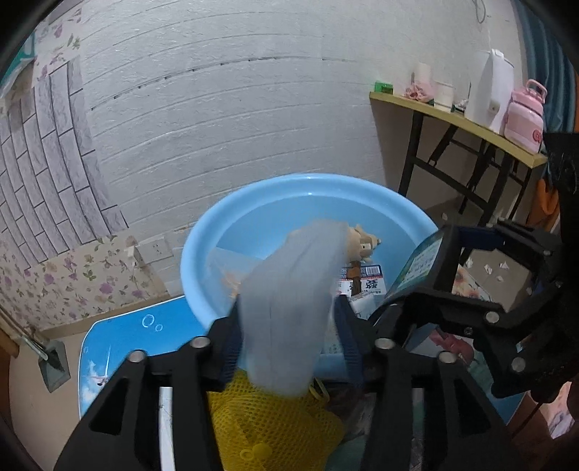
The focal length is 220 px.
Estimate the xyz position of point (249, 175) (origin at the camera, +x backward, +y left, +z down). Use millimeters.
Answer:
(-660, 130, -208)

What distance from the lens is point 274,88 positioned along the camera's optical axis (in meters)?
0.514

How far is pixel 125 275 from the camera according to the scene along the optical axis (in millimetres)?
667

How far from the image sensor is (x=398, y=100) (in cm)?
52.2

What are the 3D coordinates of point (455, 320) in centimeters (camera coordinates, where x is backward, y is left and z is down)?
(-7.9, -7.8, 3.7)

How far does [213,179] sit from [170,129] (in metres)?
0.205

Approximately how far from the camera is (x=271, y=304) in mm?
105

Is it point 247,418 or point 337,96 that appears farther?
point 337,96

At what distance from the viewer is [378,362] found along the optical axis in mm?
67

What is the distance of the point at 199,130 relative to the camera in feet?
1.681

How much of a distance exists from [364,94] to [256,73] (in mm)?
379

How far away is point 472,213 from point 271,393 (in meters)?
1.823

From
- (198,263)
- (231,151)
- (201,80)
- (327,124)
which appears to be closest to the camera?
(198,263)

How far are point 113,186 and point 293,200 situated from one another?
1.857 feet

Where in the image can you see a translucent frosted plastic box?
[290, 304]

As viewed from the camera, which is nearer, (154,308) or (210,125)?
(154,308)

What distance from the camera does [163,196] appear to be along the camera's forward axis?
1.897ft

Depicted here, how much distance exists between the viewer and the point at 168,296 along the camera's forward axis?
819 mm
